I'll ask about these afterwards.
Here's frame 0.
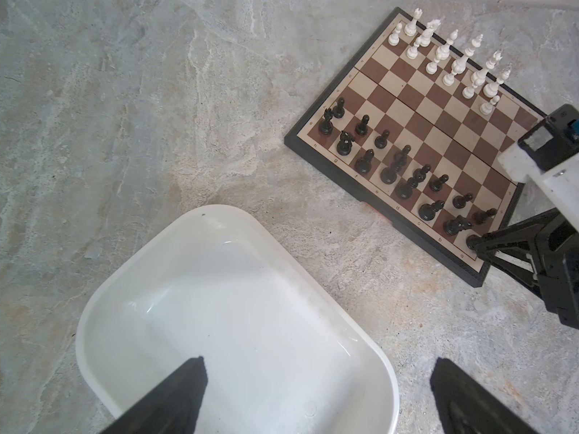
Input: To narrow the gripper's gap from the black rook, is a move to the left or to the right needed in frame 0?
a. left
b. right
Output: b
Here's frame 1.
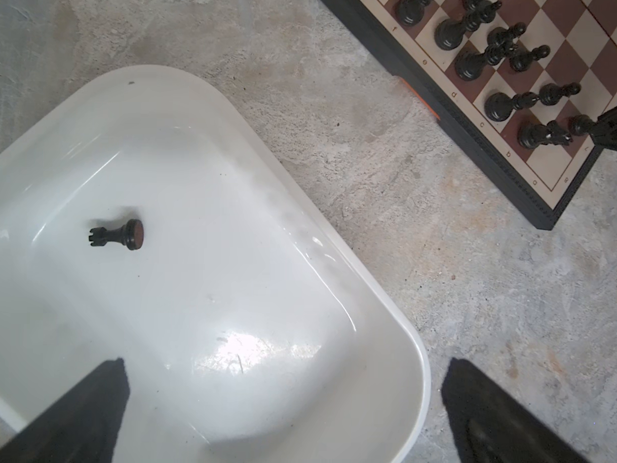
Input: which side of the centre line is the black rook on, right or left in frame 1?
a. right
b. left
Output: b
